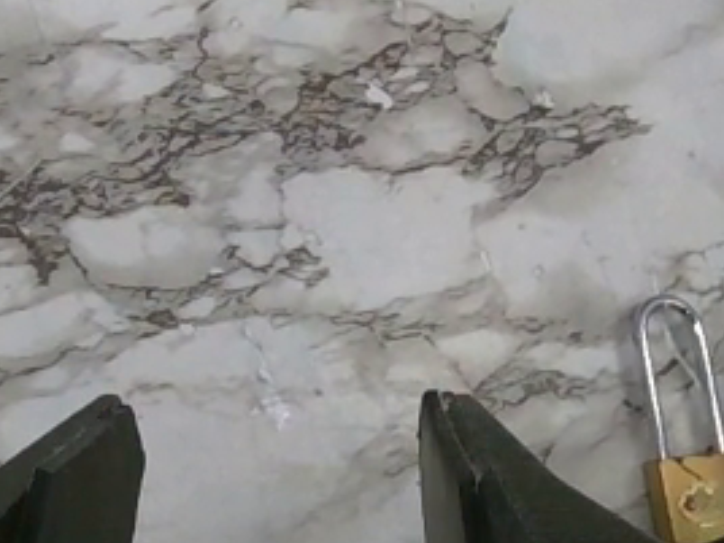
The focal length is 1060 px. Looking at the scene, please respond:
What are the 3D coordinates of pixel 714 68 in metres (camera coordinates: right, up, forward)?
(0.118, 0.068, 0.359)

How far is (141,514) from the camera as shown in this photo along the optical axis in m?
0.254

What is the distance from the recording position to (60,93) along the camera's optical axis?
0.278 metres

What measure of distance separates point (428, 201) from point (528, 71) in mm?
59

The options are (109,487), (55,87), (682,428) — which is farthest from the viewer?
(682,428)

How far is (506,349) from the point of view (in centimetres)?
30.1

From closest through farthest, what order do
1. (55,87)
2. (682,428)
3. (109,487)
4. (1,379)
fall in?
1. (109,487)
2. (1,379)
3. (55,87)
4. (682,428)

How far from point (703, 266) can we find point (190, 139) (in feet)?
0.537

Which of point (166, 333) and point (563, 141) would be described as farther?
point (563, 141)

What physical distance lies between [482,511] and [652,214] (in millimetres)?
248

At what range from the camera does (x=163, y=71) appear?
0.949 ft

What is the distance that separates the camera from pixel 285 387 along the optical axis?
27.6 centimetres

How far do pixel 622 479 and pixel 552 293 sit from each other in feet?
0.186

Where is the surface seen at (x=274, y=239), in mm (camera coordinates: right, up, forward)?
(-24, 9, 286)

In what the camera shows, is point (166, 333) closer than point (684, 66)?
Yes

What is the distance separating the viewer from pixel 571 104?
33.4 centimetres

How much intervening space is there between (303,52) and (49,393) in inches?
4.78

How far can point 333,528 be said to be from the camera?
26.9 centimetres

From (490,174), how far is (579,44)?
60mm

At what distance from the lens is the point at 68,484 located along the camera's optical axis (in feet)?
0.353

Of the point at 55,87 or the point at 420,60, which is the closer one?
the point at 55,87

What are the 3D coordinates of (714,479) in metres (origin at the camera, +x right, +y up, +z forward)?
(0.099, -0.059, 0.301)

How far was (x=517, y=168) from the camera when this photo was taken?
32.0 centimetres
